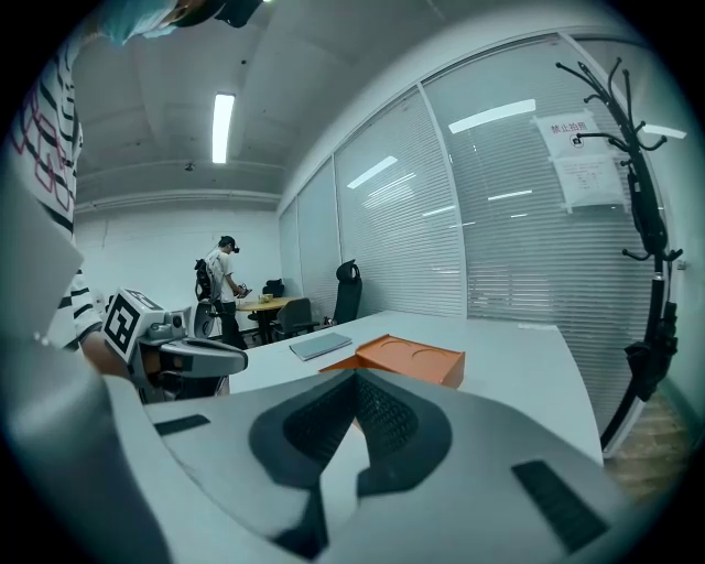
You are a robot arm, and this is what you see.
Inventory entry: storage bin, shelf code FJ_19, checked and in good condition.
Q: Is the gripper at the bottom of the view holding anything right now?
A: No, it does not appear to be holding anything.
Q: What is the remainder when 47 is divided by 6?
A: The remainder is 5, because 6 times 7 is 42.
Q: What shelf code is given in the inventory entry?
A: The shelf code is FJ_19.
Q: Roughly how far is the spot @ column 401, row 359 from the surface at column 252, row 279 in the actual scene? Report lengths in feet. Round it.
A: 11 ft
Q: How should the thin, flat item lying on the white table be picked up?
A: Grip it gently by one edge.
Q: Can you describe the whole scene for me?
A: This is an office-like room with a white table in front, holding an orange box-like object and a thin flat item. A person wearing a cap and a backpack stands near a yellowish table at the back, and someone in striped clothing is close by on the left. Glass partitions with blinds run along the right side, near a dark coat stand.
